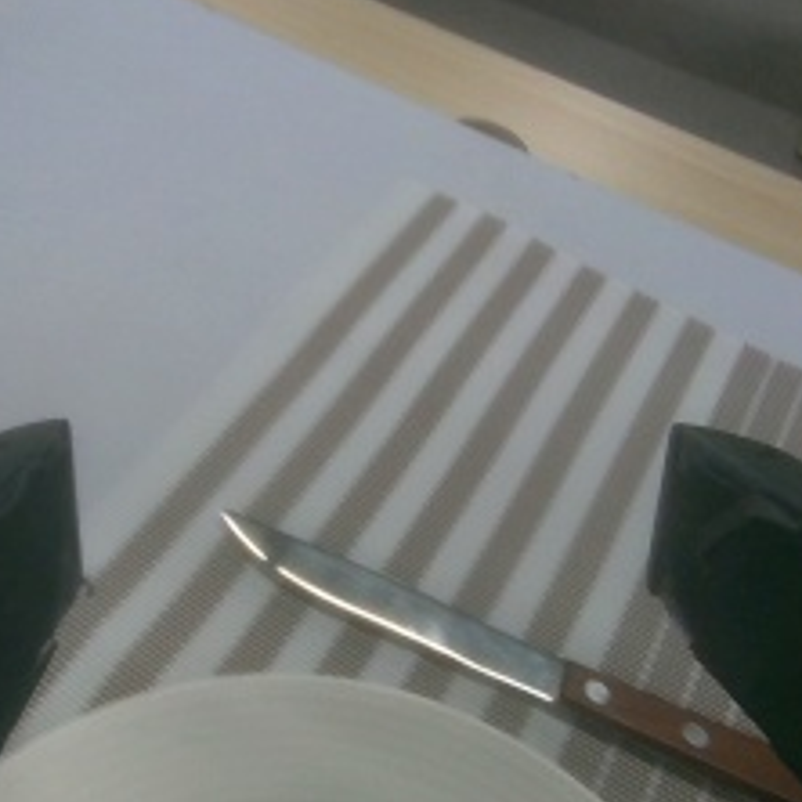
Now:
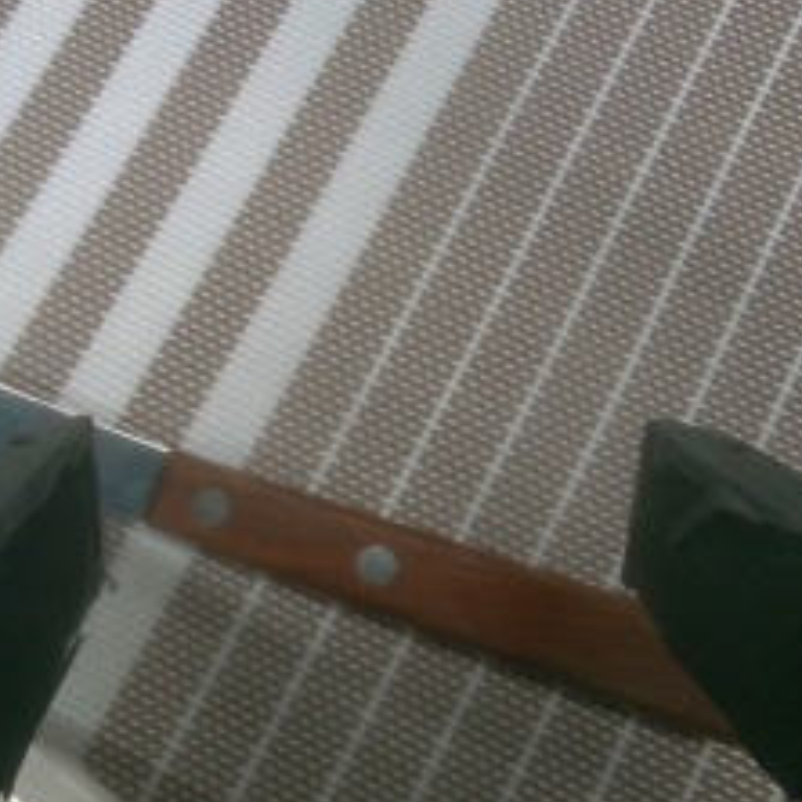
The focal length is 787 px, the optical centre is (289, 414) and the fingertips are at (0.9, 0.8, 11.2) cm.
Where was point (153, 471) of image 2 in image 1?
[557, 670]
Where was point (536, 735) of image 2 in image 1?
out of view
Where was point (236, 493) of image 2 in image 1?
[605, 682]
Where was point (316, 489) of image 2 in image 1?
[643, 686]
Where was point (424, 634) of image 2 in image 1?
[716, 789]
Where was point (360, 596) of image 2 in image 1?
[686, 753]
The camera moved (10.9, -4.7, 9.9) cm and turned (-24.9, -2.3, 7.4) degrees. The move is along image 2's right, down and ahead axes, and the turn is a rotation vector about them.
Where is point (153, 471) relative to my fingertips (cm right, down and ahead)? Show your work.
In image 1: (557, 670)
Lens distortion: small
Corrected for the turn = (557, 670) rotated by (24.9, 2.3, -7.4) degrees = (592, 283)
Parallax in x = 592 - 153 = 439 px
Pixels from centre = 592 - 289 = 303 px
Depth = (focal length * move right - pixels from centre * move ahead) / parallax = (787 * 10.9 - 303 * 9.9) / 439 = (8578.3 - 2999.7) / 439 = 5578.6 / 439 = 12.7 cm
Right of the camera = (x - centre x) * depth / focal length = (153 - 289) * 12.7 / 787 = -2.2 cm
Down from the camera = (y - centre y) * depth / focal length = (471 - 414) * 12.7 / 787 = 0.9 cm
Offset = (right, down, depth) - fingertips = (-2.2, 0.9, 12.7) - (0.9, 0.8, 11.2) = (-3.1, 0.1, 1.5) cm
Is that point where the fingertips would close? maybe
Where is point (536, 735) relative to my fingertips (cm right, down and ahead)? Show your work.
In image 1: out of view, so can't triangulate
Depth ~ 12.7 cm
Right of the camera = (x - centre x) * depth / focal length = (536 - 289) * 12.7 / 787 = 4.0 cm
Down from the camera = (y - centre y) * depth / focal length = (735 - 414) * 12.7 / 787 = 5.2 cm
Offset = (right, down, depth) - fingertips = (4.0, 5.2, 12.7) - (0.9, 0.8, 11.2) = (3.1, 4.4, 1.5) cm
Is that point where the fingertips would close? no
